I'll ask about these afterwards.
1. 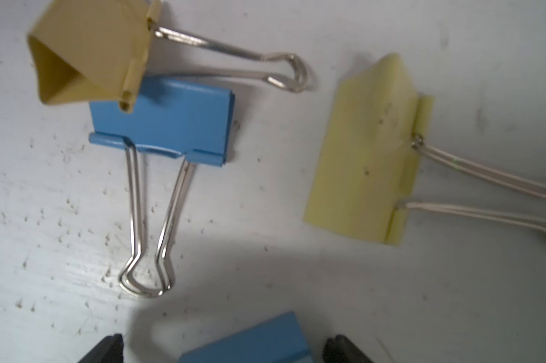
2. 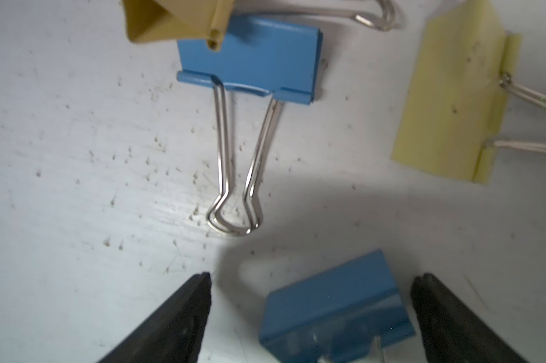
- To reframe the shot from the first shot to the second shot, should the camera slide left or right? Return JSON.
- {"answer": "left"}
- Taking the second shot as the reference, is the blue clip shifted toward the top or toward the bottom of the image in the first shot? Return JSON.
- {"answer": "toward the bottom"}
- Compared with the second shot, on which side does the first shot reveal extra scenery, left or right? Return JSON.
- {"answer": "right"}
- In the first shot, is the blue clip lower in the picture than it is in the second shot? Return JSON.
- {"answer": "yes"}
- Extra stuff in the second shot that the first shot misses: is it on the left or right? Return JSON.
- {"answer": "left"}
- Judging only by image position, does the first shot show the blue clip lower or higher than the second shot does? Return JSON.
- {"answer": "lower"}
